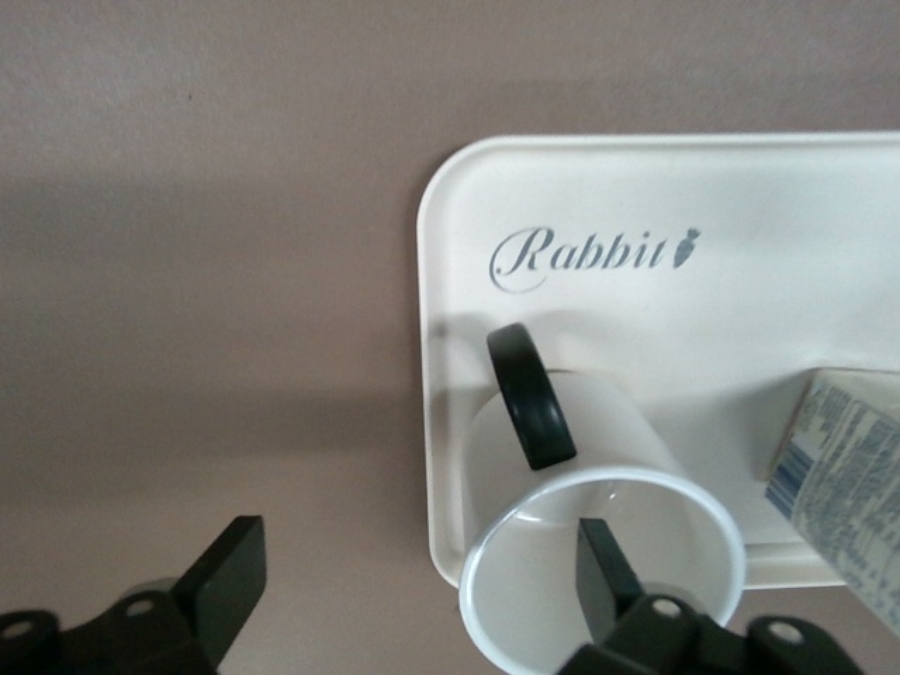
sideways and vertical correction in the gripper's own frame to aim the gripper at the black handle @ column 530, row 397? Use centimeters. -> Go 3.4 cm to the right and 4.5 cm up.
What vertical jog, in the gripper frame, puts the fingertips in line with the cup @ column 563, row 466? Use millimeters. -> The gripper's vertical error to the cup @ column 563, row 466, expressed in its own frame, is 23 mm up.
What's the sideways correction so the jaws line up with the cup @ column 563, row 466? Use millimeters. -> 45 mm to the right, more or less.
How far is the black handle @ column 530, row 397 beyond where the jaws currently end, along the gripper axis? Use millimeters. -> 11 mm along the approach axis.
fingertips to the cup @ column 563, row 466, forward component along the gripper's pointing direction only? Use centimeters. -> Approx. 1.0 cm.
